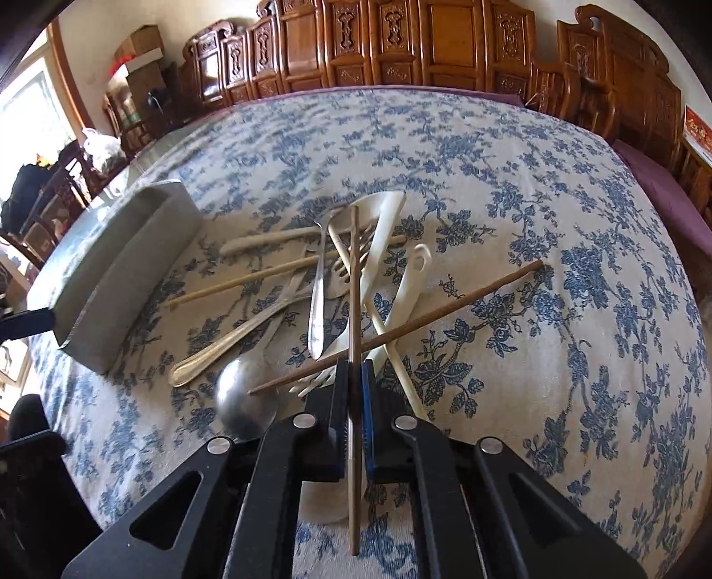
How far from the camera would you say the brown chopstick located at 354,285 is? 0.15 m.
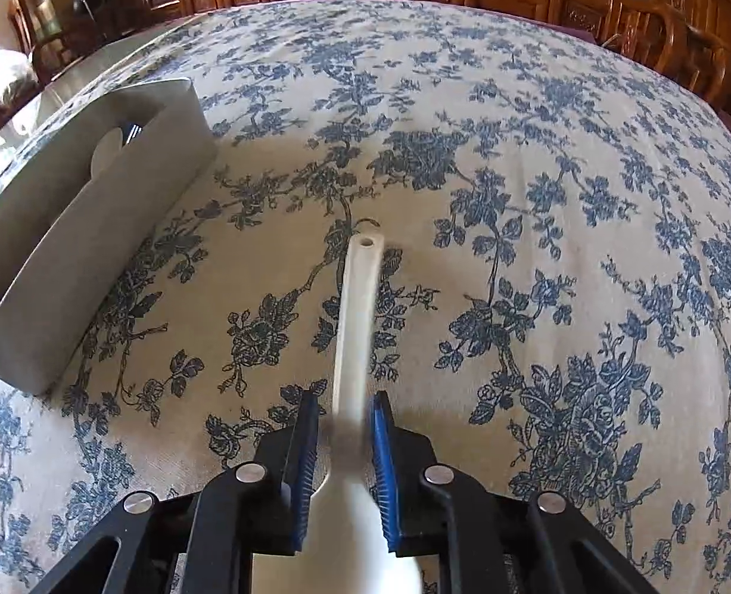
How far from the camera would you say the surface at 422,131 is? 0.22 m.
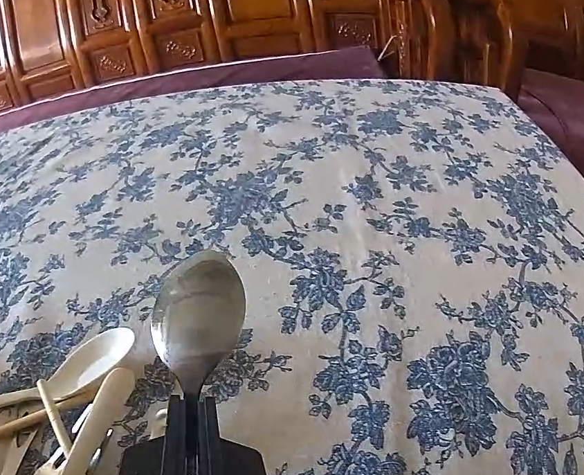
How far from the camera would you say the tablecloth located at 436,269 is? 0.26 m.
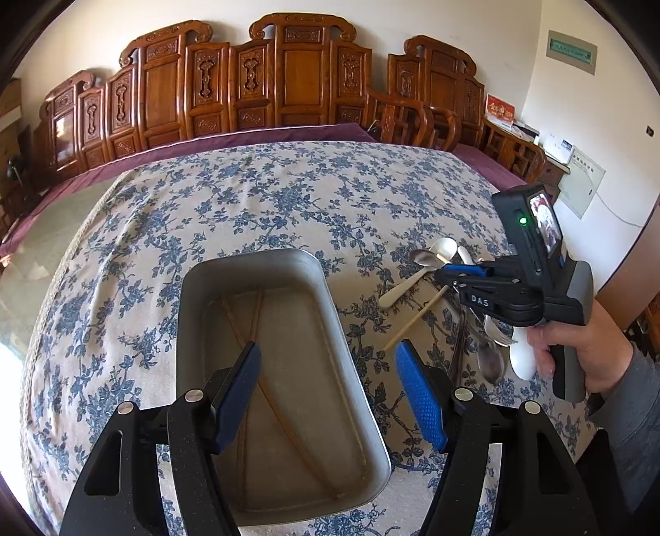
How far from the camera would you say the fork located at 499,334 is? 0.23 m.
